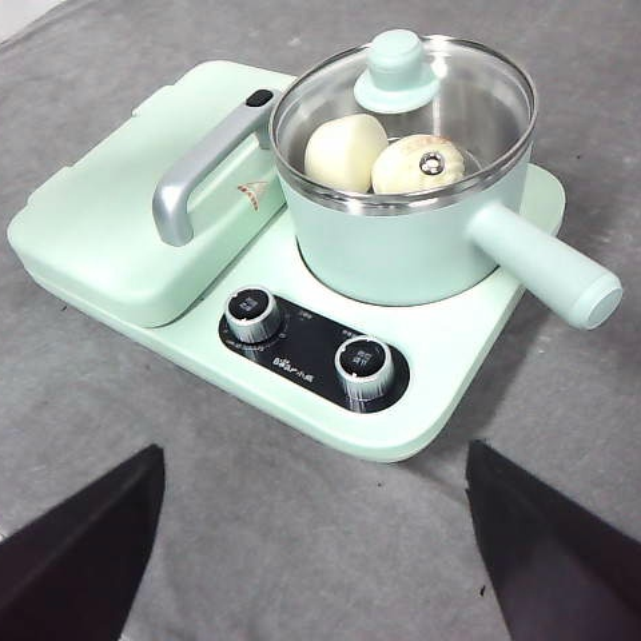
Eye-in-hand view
Is the chrome handle @ (246, 119) beyond where the jaws end up after a 20 cm advance along their pointing direction? (yes/no)
Yes.
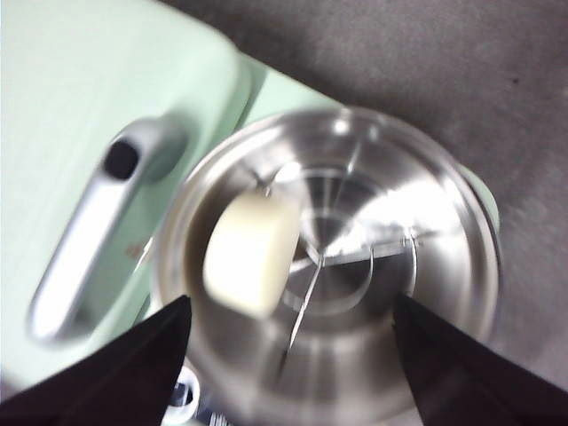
Is the smooth block @ (253, 241) beyond where the jaws end up after a 10 cm advance along their pointing direction? (yes/no)
No.
